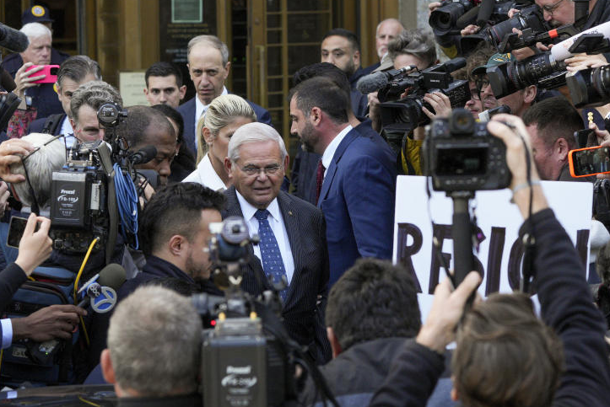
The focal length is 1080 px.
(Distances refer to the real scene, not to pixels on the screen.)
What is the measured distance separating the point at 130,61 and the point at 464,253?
727cm

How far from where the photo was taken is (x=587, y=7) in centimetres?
540

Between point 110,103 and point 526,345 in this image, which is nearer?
point 526,345

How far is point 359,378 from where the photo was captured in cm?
284

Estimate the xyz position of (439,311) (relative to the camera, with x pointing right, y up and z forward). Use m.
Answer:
(0.34, -0.27, 2.70)

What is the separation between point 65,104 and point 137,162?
200 cm

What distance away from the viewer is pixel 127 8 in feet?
31.9

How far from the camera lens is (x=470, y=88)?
5768mm

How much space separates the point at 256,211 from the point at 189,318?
225 centimetres

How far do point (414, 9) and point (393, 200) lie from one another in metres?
4.12

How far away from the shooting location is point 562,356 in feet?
8.26

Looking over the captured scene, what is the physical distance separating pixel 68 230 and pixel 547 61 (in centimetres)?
231

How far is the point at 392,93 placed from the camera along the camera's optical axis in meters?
5.79

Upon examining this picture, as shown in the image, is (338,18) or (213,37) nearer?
(213,37)

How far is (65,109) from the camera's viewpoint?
6.70 m

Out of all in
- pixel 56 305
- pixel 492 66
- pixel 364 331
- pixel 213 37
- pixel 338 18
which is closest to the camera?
pixel 364 331

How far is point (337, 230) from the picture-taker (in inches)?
207

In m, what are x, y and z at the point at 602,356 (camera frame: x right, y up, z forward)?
(0.77, -0.40, 2.79)

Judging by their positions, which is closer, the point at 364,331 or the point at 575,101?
the point at 364,331

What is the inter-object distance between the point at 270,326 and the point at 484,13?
397cm

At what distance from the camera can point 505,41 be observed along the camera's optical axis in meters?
5.17

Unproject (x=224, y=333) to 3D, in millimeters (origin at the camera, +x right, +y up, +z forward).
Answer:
(-187, -303, 2509)

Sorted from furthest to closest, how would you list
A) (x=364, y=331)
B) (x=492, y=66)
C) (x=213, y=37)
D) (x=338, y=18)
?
(x=338, y=18)
(x=213, y=37)
(x=492, y=66)
(x=364, y=331)
